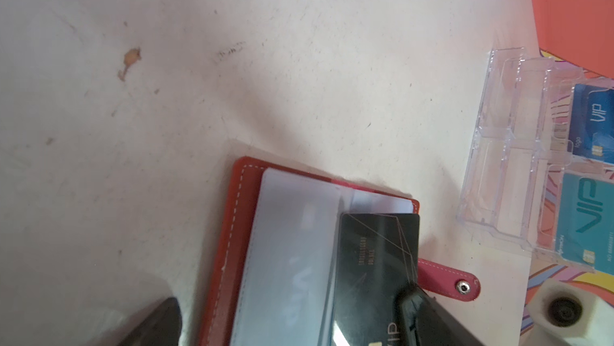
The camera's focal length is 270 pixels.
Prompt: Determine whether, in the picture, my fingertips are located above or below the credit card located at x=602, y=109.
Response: below

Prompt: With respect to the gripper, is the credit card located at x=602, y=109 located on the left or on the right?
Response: right

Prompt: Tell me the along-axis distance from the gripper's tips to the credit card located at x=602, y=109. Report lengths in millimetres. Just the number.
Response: 227

